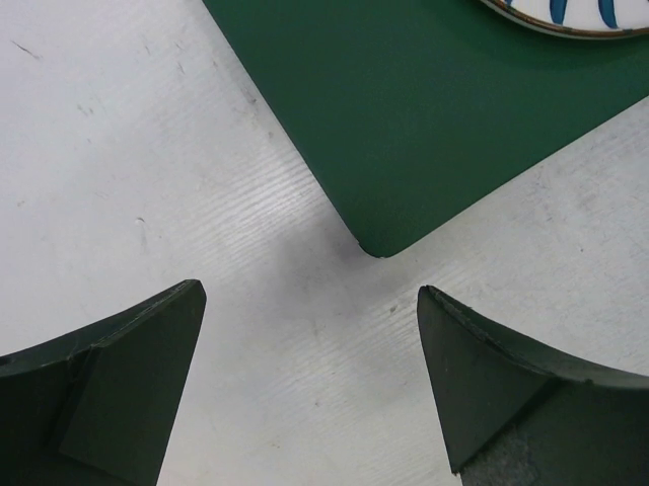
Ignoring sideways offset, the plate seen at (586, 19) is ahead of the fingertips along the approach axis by 14cm.
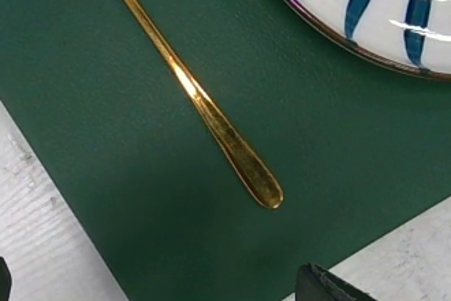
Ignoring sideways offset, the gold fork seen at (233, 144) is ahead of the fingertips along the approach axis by 8cm.
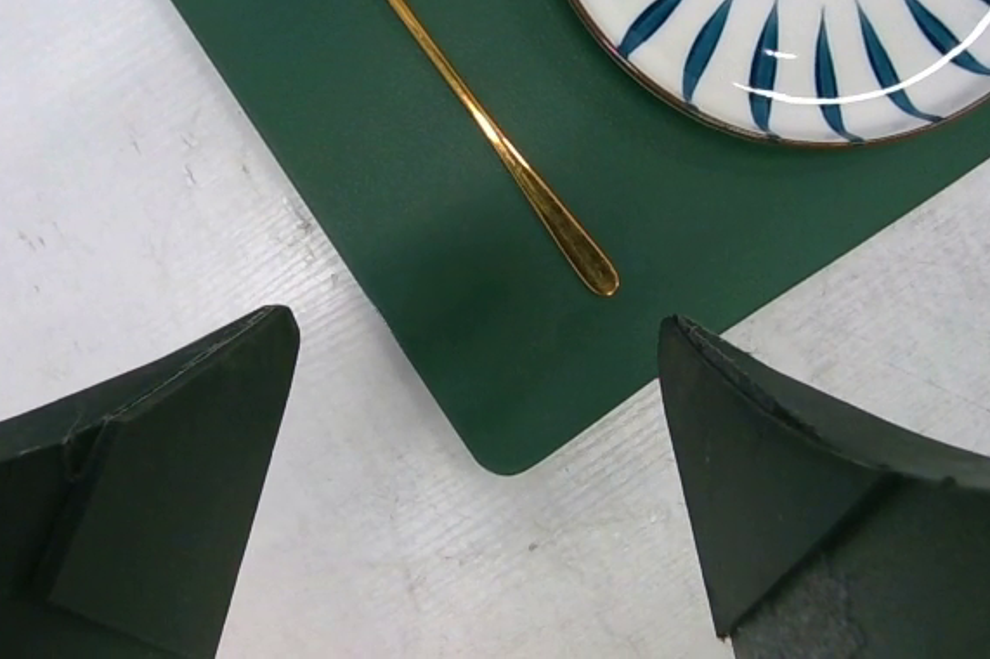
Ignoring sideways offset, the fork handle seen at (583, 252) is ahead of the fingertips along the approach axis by 7cm.
